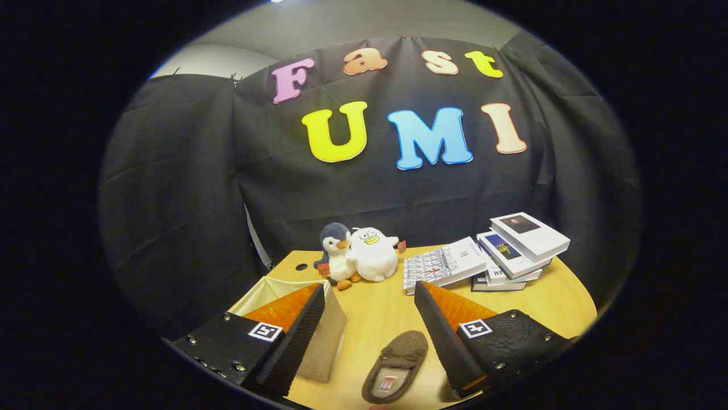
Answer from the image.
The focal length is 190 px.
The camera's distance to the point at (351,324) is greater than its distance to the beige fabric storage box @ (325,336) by 12.3 centimetres.
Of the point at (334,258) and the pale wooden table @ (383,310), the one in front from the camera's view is the pale wooden table @ (383,310).
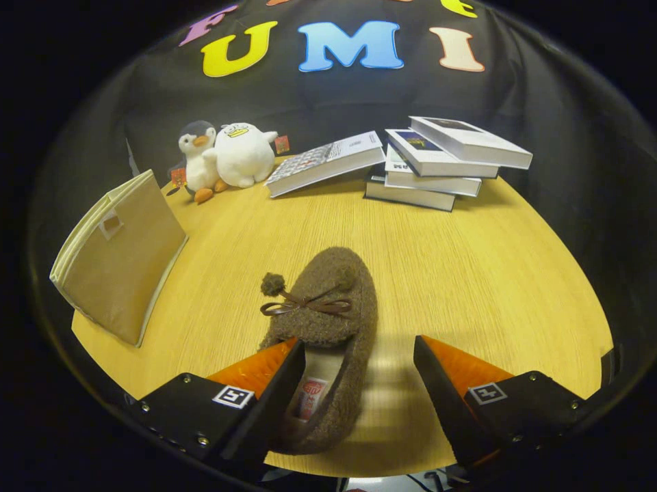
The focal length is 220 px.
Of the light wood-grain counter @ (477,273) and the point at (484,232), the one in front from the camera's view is the light wood-grain counter @ (477,273).
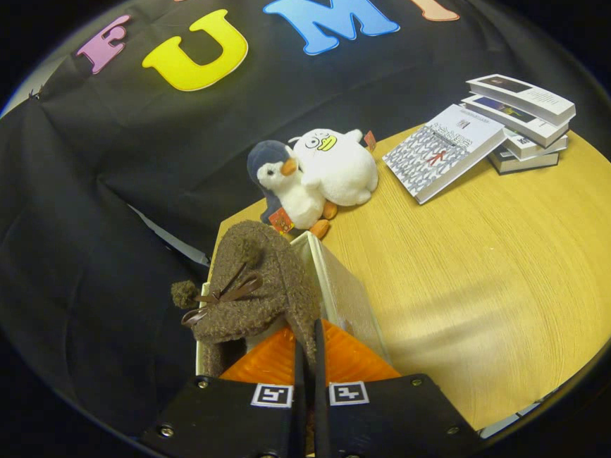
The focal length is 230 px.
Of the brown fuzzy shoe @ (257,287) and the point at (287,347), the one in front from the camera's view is the point at (287,347).
